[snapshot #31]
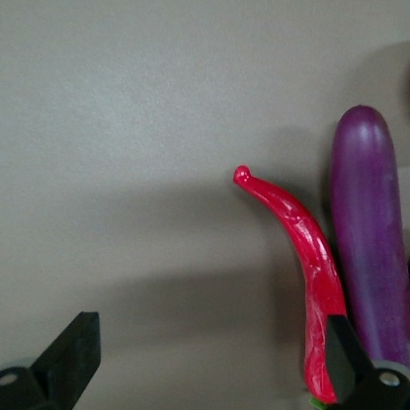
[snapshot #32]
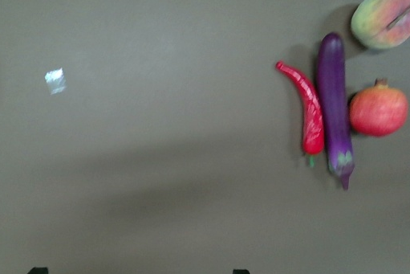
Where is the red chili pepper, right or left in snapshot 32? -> right
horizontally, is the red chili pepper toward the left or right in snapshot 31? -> right
